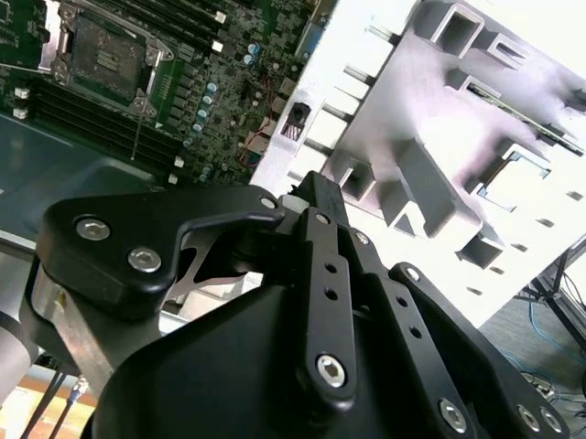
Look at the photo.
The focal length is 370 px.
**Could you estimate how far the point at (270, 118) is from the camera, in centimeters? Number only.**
31

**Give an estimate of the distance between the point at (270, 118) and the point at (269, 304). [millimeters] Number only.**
255

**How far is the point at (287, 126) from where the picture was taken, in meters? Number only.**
0.19

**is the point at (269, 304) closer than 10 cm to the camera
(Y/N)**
Y

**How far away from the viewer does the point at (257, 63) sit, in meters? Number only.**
0.31

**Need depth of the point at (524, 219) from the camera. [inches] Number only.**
16

